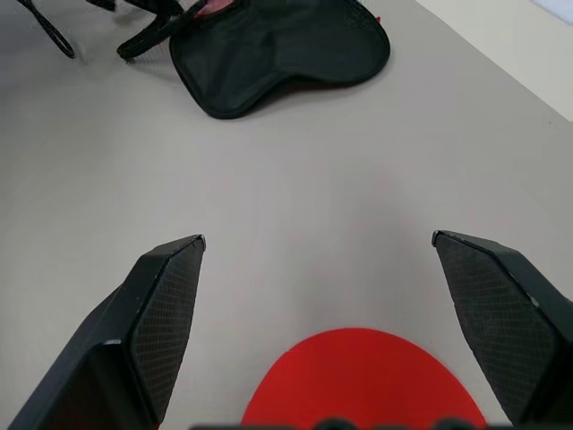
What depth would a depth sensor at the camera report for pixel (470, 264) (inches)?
3.3 inches

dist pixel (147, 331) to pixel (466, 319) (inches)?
2.9 inches

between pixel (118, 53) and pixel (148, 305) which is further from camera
pixel (118, 53)

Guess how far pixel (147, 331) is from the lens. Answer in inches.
2.5 inches

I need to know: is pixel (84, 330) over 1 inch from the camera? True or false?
true

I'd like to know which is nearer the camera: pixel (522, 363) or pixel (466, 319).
pixel (522, 363)

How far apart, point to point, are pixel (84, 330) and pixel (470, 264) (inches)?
3.3 inches

